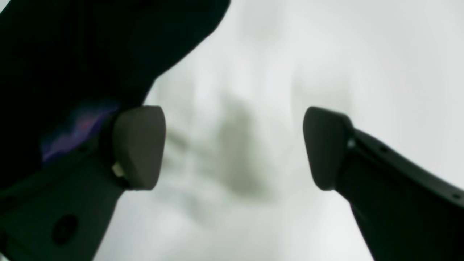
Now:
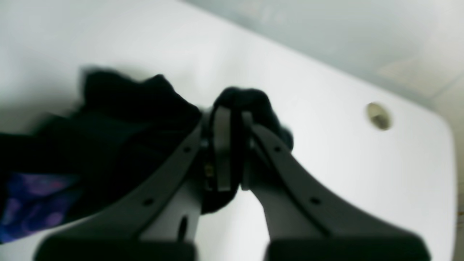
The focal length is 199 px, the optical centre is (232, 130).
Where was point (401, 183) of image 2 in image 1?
out of view
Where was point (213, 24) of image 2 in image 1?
out of view
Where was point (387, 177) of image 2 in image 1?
out of view
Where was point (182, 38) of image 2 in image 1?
out of view
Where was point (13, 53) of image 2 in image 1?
out of view
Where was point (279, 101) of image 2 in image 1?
out of view
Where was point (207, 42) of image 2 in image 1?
out of view
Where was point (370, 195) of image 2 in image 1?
out of view
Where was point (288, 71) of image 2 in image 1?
out of view
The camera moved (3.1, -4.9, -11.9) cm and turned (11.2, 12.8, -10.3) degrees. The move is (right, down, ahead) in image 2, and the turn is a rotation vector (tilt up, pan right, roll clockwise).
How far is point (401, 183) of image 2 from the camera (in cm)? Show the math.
Match in image 1: out of view, so can't triangulate
Estimated depth: about 39.1 cm
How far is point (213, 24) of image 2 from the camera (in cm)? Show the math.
Match in image 1: out of view, so can't triangulate
Estimated depth: about 44.7 cm
